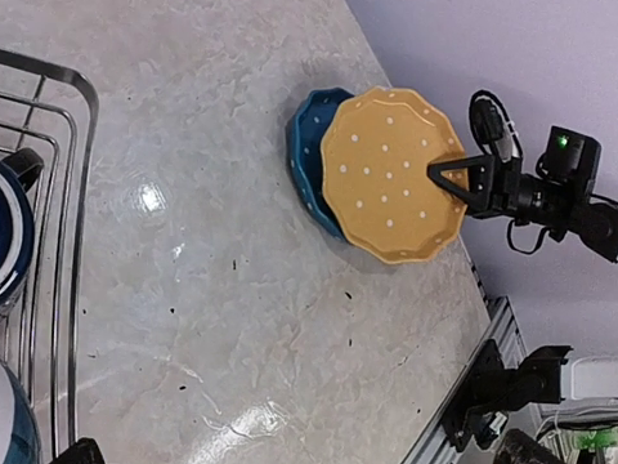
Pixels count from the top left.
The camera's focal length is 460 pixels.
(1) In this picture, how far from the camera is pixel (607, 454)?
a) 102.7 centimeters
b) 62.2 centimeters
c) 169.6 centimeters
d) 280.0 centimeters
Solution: a) 102.7 centimeters
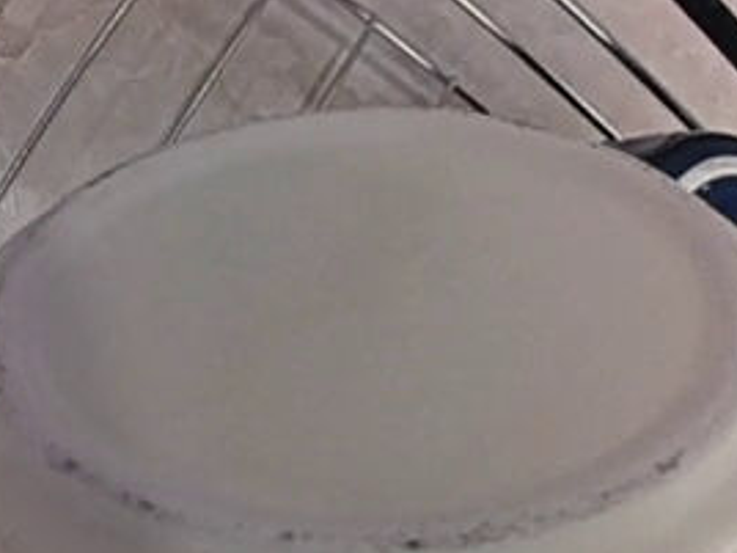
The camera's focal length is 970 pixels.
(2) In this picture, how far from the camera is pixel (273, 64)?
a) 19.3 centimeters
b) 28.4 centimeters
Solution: b) 28.4 centimeters
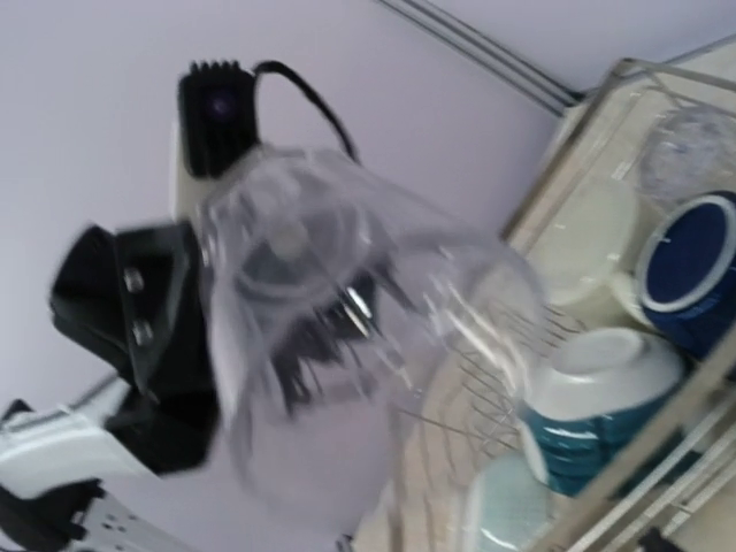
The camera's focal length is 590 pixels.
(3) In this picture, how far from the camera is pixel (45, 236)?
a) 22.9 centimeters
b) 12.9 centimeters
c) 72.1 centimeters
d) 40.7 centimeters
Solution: c) 72.1 centimeters
